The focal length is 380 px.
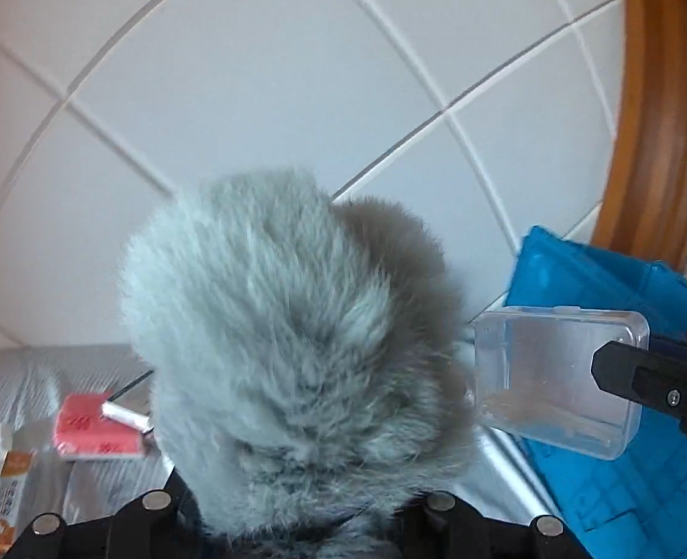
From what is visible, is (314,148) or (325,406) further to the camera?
(314,148)

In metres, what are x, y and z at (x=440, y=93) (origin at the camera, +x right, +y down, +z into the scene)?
(0.173, -0.319, 0.576)

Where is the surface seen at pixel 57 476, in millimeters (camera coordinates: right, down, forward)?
(-345, 233, 315)

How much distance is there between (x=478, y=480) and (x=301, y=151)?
533 mm

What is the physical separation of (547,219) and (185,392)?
87.0 cm

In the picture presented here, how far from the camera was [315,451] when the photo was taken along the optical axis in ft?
0.239

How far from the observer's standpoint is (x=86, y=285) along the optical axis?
522 mm

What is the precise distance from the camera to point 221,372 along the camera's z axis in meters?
0.073

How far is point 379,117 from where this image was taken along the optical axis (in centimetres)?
56.7

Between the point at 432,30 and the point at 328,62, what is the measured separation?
19.4 centimetres

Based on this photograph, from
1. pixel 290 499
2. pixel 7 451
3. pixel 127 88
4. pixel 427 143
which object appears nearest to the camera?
pixel 290 499

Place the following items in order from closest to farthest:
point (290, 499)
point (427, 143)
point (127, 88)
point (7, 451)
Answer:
point (290, 499), point (7, 451), point (127, 88), point (427, 143)

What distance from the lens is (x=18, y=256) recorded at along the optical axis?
45.2cm

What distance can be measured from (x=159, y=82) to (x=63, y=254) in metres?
0.311

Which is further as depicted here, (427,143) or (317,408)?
(427,143)

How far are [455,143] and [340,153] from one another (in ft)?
0.704

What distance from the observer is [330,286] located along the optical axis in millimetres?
81

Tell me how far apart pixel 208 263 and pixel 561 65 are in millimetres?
856

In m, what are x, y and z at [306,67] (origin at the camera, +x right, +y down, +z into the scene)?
(-0.045, -0.316, 0.497)

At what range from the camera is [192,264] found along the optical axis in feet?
0.254

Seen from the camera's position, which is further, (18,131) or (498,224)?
(498,224)

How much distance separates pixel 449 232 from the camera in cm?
70.5

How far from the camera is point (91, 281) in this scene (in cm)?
52.3
